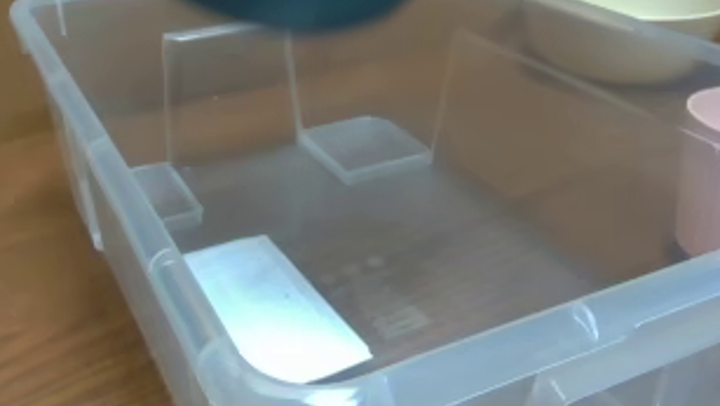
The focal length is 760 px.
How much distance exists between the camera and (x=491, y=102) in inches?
19.12

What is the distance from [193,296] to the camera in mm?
193

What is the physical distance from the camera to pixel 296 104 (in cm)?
55.4

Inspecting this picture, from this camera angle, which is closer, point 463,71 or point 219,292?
point 219,292

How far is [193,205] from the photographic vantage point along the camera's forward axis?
0.481 metres

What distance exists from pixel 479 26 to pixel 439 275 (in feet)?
0.519

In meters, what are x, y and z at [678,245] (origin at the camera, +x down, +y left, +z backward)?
(0.020, -0.150, -0.392)

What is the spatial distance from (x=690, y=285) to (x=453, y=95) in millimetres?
323

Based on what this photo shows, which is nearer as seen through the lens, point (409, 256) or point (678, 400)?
point (678, 400)

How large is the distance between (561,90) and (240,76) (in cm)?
21.0

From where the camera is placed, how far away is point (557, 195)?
458 millimetres

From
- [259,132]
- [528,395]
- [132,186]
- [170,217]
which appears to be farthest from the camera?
[259,132]

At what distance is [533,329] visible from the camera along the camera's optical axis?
19.1cm

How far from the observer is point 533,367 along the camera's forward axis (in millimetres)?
186

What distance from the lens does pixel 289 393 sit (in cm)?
16.9

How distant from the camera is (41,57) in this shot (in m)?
0.345

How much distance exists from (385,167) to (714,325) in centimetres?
31.9

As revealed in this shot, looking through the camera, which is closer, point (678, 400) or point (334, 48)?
point (678, 400)

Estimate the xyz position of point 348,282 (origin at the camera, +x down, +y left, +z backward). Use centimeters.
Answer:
(4.3, 0.8, -41.8)

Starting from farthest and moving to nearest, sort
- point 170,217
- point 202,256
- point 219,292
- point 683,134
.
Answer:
point 170,217
point 202,256
point 219,292
point 683,134

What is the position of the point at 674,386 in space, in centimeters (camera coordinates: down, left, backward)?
(5.5, -9.4, -25.0)

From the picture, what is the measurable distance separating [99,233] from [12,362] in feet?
0.284

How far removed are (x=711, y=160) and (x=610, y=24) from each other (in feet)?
0.275
